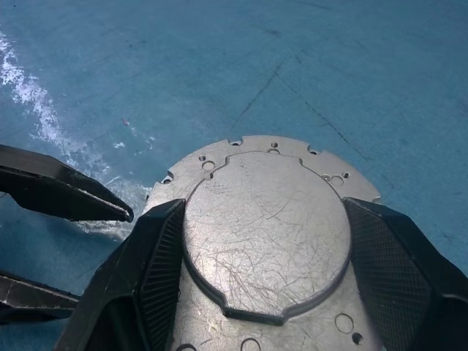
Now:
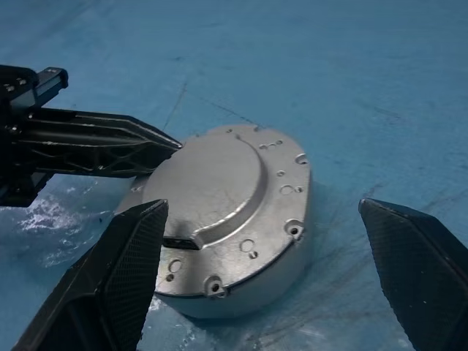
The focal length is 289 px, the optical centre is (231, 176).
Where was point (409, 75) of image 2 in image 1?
out of view
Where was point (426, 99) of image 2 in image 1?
out of view
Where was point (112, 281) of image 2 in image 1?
on the gripper
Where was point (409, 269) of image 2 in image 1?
on the gripper
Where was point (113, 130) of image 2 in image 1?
moved
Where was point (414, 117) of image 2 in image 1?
out of view
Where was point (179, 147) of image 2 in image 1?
moved
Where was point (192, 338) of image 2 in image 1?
out of view
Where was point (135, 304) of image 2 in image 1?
on the gripper
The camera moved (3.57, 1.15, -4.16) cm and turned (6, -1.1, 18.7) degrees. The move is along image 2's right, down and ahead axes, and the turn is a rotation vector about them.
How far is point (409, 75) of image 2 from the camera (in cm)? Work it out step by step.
Same point in image 1: out of view, so can't triangulate
Estimated depth ≈ 20.1 cm
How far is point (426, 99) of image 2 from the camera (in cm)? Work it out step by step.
Same point in image 1: out of view, so can't triangulate
Estimated depth ≈ 18.4 cm
